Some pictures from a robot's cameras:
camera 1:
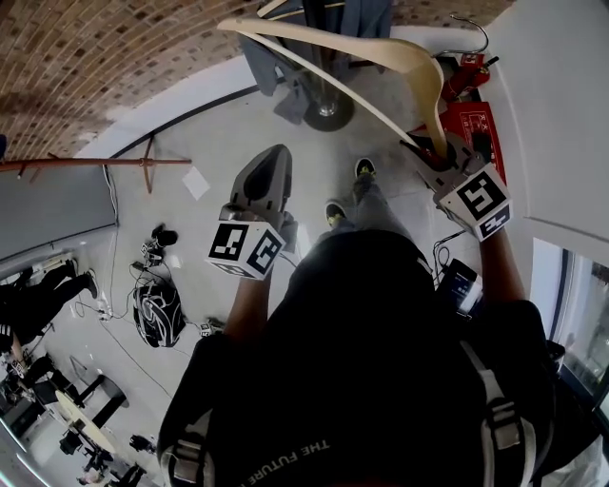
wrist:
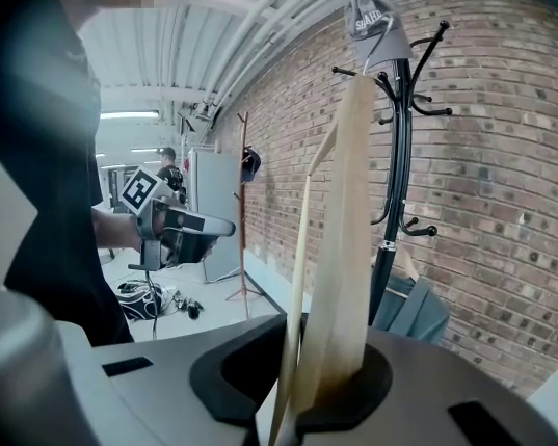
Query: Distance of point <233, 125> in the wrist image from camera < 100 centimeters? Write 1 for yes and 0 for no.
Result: 0
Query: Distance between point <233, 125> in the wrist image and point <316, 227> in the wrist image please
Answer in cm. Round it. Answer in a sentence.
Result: Going straight from point <233, 125> in the wrist image to point <316, 227> in the wrist image covers 211 centimeters.
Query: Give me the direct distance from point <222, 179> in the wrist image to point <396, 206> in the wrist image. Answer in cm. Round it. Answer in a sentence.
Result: Measured in 3D, the distance from point <222, 179> in the wrist image to point <396, 206> in the wrist image is 171 centimeters.
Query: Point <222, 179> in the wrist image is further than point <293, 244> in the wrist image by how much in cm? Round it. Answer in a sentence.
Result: How much farther point <222, 179> in the wrist image is than point <293, 244> in the wrist image from the camera: 52 centimeters.
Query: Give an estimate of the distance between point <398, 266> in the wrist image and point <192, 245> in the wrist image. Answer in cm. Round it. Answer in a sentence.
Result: The 3D distance between point <398, 266> in the wrist image and point <192, 245> in the wrist image comes to 55 centimeters.
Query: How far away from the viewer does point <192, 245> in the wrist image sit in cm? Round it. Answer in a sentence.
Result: The camera's distance to point <192, 245> in the wrist image comes out to 26 centimeters.
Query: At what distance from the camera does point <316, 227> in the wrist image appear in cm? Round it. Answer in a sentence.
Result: Looking through the camera, point <316, 227> in the wrist image is about 98 centimeters away.
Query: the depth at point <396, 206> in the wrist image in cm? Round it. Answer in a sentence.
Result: Along the camera's viewing axis, point <396, 206> in the wrist image is 34 centimeters out.
